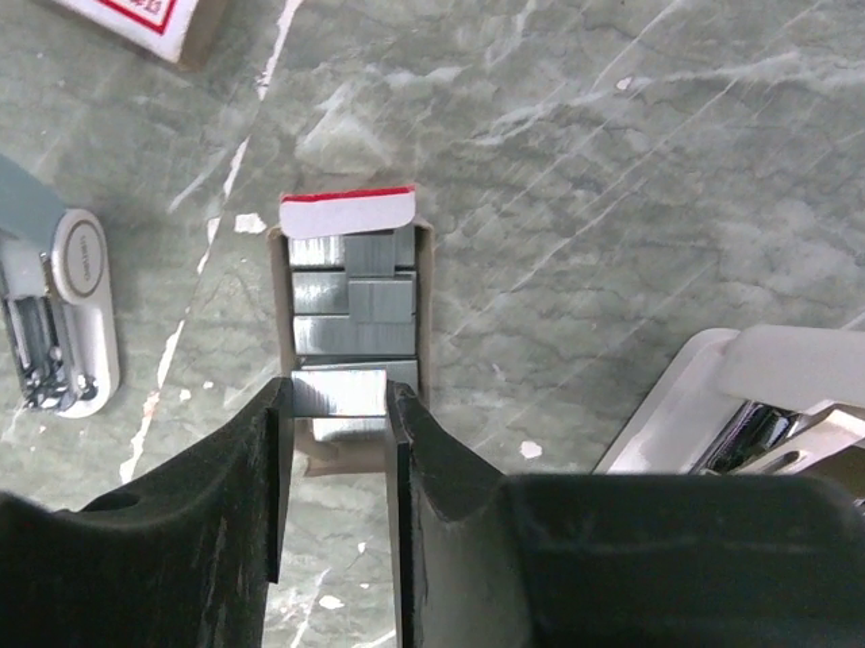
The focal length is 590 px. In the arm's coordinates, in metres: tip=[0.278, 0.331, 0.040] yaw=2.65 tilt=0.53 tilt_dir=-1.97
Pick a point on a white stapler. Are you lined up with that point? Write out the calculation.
White stapler: pixel (795, 405)
Spot straight below the gripper: (350, 358)
Gap right in the picture ~ 0.100 m
Gap up in the picture ~ 0.007 m (measured parallel to the ground, though from here the point appears below the landing spot)
Picture right, in the arm's axes = (cos(yaw), sin(yaw)) = (cos(2.65), sin(2.65)) = (-0.882, 0.472)
Picture up, in the arm's axes = (-sin(yaw), cos(yaw)) = (-0.472, -0.882)
Move = gap right * picture right + gap up * picture up = 0.100 * (-0.882, 0.472) + 0.007 * (-0.472, -0.882) = (-0.092, 0.041) m
Goal = tip + move = (0.278, 0.331) + (-0.092, 0.041) = (0.186, 0.372) m
Distance to move = sqrt((-0.092)**2 + 0.041**2) = 0.101 m
Lined up (within 0.02 m)? 0.101 >= 0.02, so no
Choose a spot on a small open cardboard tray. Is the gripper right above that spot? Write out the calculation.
Small open cardboard tray: pixel (423, 324)
Spot straight below the gripper: (350, 358)
Gap right in the picture ~ 0.022 m
Gap up in the picture ~ 0.008 m
Picture right, in the arm's axes = (cos(yaw), sin(yaw)) = (cos(2.65), sin(2.65)) = (-0.882, 0.472)
Picture up, in the arm's axes = (-sin(yaw), cos(yaw)) = (-0.472, -0.882)
Move = gap right * picture right + gap up * picture up = 0.022 * (-0.882, 0.472) + 0.008 * (-0.472, -0.882) = (-0.023, 0.003) m
Goal = tip + move = (0.278, 0.331) + (-0.023, 0.003) = (0.255, 0.334) m
Distance to move = sqrt((-0.023)**2 + 0.003**2) = 0.023 m
Lined up (within 0.02 m)? 0.023 >= 0.02, so no
